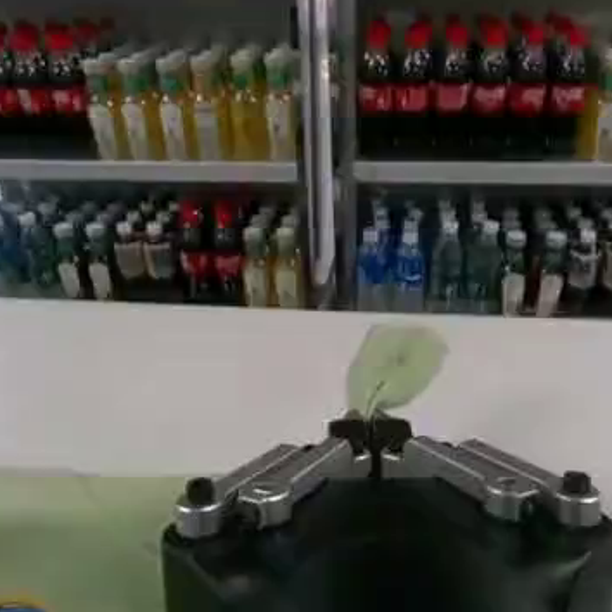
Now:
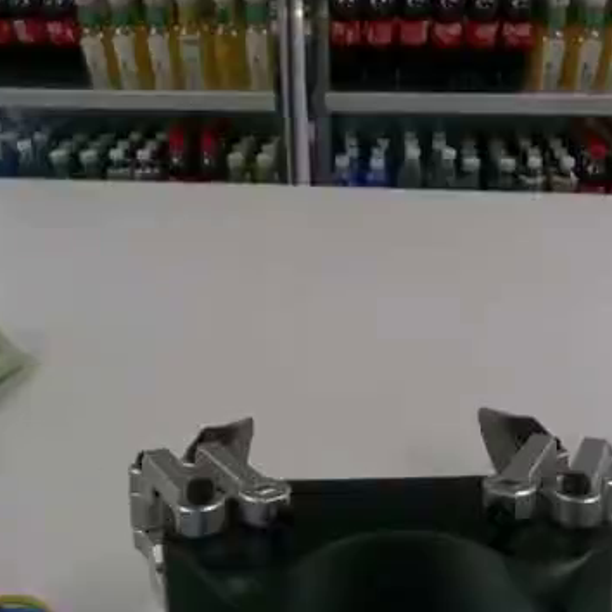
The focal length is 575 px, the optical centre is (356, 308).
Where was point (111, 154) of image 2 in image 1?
[119, 228]
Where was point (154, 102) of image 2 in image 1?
[166, 174]
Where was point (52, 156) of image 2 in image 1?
[57, 230]
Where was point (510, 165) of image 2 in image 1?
[561, 240]
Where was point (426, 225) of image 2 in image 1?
[499, 380]
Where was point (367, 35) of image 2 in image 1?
[399, 101]
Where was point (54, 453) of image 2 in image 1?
out of view
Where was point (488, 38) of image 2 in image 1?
[535, 103]
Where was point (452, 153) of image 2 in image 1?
[494, 226]
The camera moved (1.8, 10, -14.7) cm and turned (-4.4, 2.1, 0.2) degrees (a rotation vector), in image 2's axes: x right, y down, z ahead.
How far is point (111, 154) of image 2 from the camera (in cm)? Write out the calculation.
In image 1: (119, 228)
Lens distortion: small
With the camera's turn undone = (119, 228) rotated by (4.4, -2.1, -0.2) degrees = (90, 182)
Shift in y = 182 − 154 = 28 px
Pixels from centre = 182 − 308 = -126 px
Depth = (focal length × move down − pixels from centre × move ahead) ÷ shift = (575 × 10 − (-126) × (-14.7)) ÷ 28 = (5750 − 1852.2) ÷ 28 = 3897.8 ÷ 28 = 139.2 cm
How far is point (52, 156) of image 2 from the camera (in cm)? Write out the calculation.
In image 1: (57, 230)
Lens distortion: small
With the camera's turn undone = (57, 230) rotated by (4.4, -2.1, -0.2) degrees = (25, 184)
Shift in y = 184 − 156 = 28 px
Pixels from centre = 184 − 308 = -124 px
Depth = (focal length × move down − pixels from centre × move ahead) ÷ shift = (575 × 10 − (-124) × (-14.7)) ÷ 28 = (5750 − 1822.8) ÷ 28 = 3927.2 ÷ 28 = 140.3 cm
